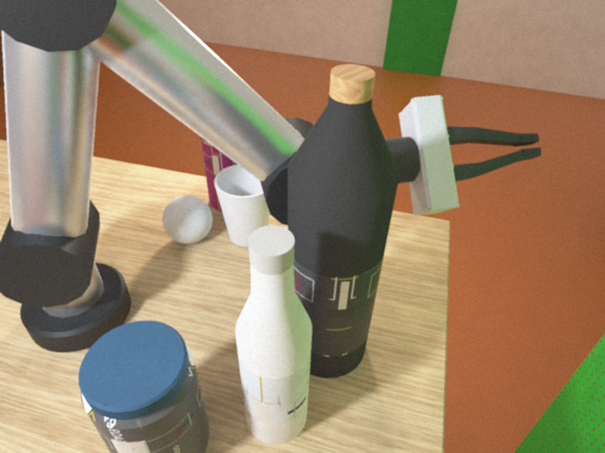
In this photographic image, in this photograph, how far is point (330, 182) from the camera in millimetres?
318

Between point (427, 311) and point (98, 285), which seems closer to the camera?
point (98, 285)

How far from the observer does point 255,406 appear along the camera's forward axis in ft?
1.244

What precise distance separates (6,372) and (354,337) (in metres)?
0.365

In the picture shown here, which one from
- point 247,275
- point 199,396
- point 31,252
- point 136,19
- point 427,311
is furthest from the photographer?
point 247,275

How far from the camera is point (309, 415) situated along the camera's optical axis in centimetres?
43.9

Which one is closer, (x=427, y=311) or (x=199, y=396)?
(x=199, y=396)

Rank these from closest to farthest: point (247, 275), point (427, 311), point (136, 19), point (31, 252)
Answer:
point (136, 19) < point (31, 252) < point (427, 311) < point (247, 275)

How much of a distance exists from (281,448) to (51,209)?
30.1 centimetres

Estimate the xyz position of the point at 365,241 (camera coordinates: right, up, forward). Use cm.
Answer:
(4.9, -1.2, 34.9)

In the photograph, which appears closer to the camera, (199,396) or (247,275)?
(199,396)

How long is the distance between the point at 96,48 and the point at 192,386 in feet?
0.864

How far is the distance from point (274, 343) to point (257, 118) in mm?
201

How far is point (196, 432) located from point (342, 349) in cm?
15.4

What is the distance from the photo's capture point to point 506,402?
129.8cm

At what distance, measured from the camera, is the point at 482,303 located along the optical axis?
158.4 centimetres

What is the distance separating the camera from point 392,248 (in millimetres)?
627

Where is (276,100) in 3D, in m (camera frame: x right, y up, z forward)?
(-0.165, 0.794, 2.811)

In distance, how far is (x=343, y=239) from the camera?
0.343 m

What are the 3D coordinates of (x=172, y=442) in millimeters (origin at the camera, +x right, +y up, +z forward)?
(-101, -168, 346)

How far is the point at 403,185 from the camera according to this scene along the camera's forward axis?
213.2 cm

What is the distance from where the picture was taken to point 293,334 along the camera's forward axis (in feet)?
1.068

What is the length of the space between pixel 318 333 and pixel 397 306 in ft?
0.528
